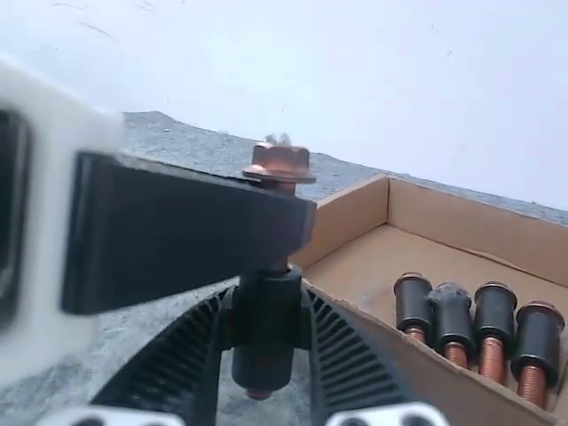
The camera is separated from the surface at <308, 42> by 44.3 cm.
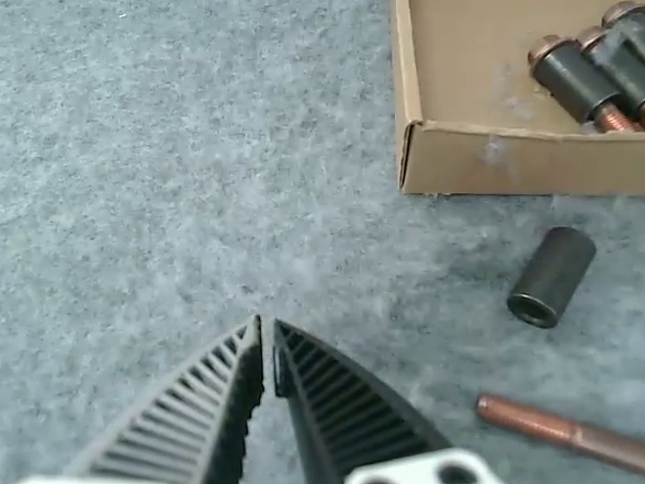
The camera is separated from the sleeve located at <551, 277> by 16.5 cm.
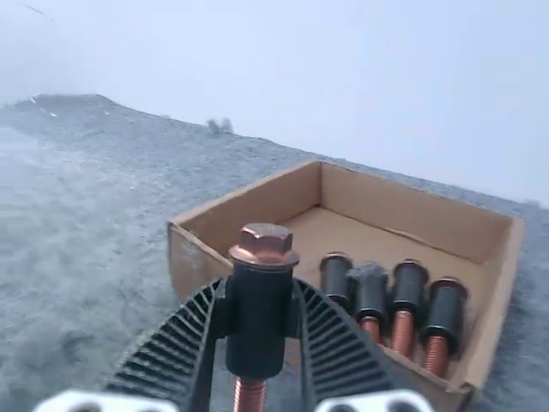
The camera is separated from the surface at <509, 260> by 18.9 cm.
